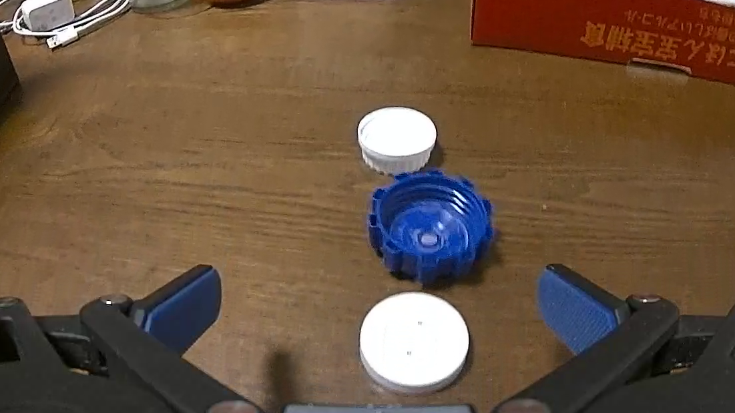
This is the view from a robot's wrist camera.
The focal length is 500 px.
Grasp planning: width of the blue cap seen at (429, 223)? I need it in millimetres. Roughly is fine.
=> 51 mm
